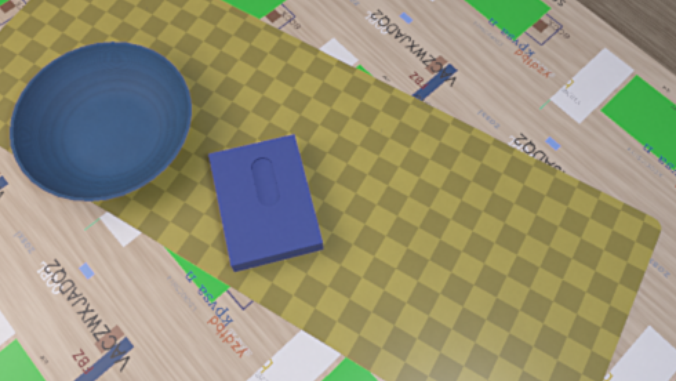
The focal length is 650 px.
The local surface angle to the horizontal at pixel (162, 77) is 47°.
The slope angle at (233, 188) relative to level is 0°.
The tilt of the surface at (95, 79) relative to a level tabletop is 35°.
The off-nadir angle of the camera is 21°.
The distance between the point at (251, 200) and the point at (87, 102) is 19.6 centimeters.
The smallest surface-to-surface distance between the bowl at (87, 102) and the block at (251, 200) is 2.4 centimeters.
